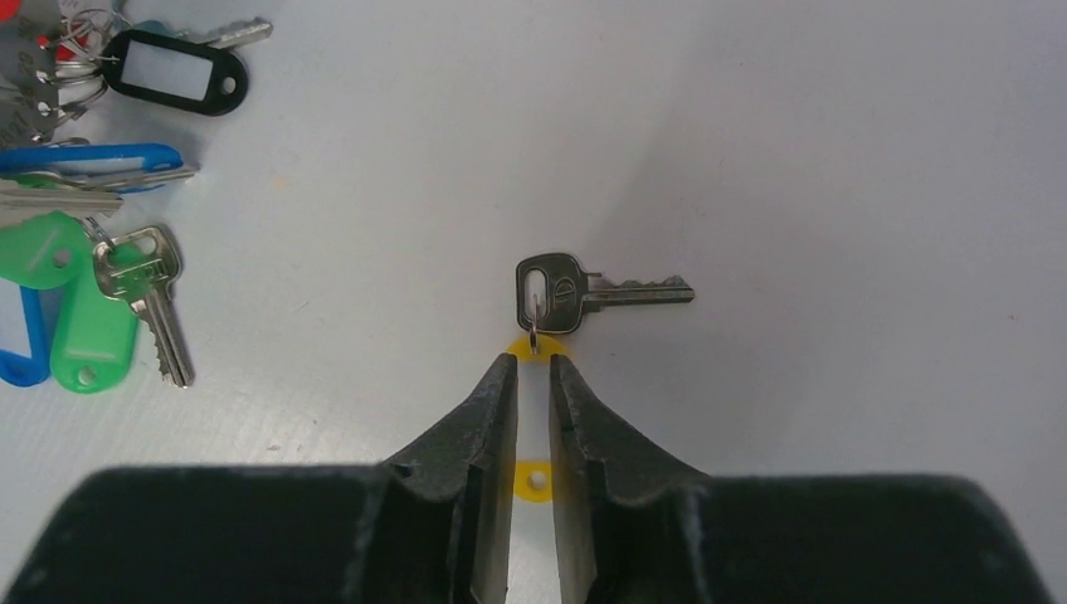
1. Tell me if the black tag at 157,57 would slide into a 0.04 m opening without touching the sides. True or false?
true
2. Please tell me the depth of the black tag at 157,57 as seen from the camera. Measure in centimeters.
approx. 18 cm
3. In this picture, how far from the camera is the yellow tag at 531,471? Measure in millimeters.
approx. 160 mm
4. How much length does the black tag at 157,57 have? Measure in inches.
approx. 2 in
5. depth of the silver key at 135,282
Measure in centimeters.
approx. 17 cm
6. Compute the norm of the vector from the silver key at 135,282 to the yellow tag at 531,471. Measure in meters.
approx. 0.14 m
